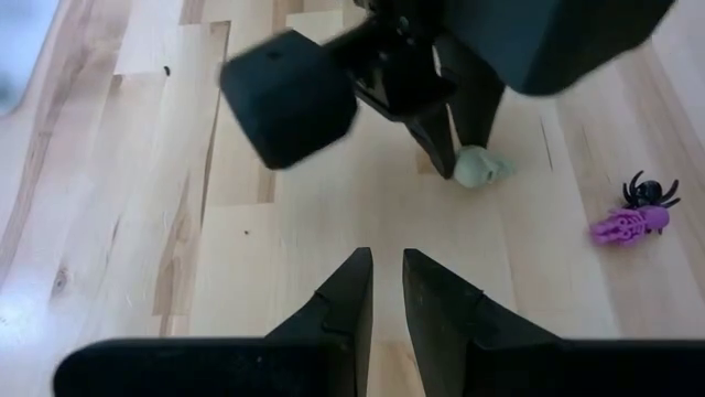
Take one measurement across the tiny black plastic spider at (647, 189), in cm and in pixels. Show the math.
Actual span ≈ 2.9 cm
Endpoints: (623, 190), (676, 188)
Apparent span = √((676 - 623)² + (190 - 188)²) = 53 px
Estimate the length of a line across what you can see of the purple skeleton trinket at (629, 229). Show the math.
Actual span ≈ 1.8 cm
Endpoints: (628, 210), (631, 244)
Apparent span = √((631 - 628)² + (244 - 210)²) = 34 px
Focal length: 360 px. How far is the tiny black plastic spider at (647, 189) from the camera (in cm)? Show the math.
Distance from the camera = focal length × actual span / apparent span = 360 × 2.9 / 53 = 19.7 cm
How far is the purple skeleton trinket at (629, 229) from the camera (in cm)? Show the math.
Distance from the camera = focal length × actual span / apparent span = 360 × 1.8 / 34 = 19.1 cm
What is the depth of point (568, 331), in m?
0.176
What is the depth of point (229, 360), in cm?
3.5
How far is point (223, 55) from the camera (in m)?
0.262
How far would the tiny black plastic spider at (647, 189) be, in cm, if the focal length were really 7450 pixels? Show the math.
Distance from the camera = focal length × actual span / apparent span = 7450 × 2.9 / 53 = 407.6 cm
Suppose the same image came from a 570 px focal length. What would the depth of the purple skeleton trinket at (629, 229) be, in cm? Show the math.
Distance from the camera = focal length × actual span / apparent span = 570 × 1.8 / 34 = 30.2 cm
